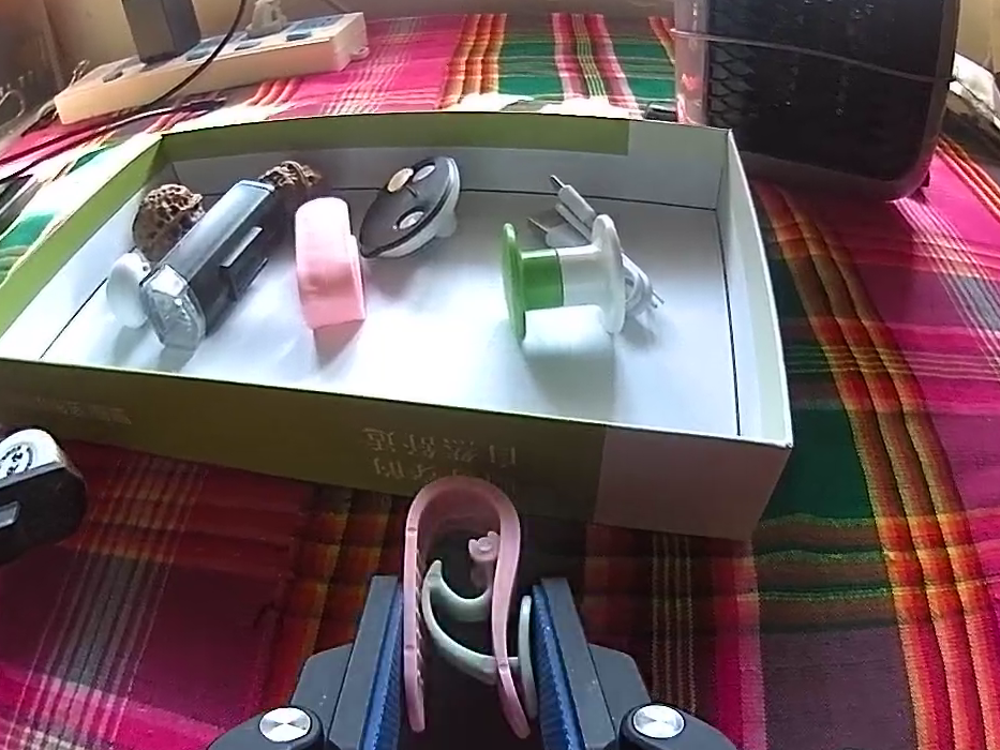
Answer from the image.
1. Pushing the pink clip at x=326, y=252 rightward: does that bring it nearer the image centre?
yes
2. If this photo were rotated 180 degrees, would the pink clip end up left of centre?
no
